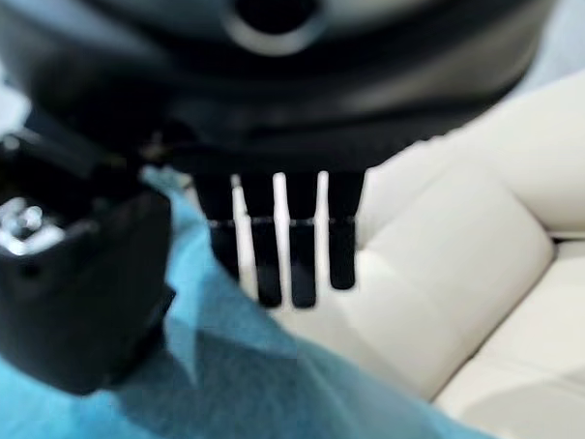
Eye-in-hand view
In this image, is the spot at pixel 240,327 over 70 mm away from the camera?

Yes

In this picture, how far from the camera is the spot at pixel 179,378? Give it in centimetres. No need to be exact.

About 8 cm

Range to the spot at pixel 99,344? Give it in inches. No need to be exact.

About 3 in

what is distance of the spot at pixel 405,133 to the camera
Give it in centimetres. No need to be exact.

About 6 cm

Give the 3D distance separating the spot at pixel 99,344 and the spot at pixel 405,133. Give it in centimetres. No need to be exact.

About 9 cm

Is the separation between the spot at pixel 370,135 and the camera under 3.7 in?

Yes

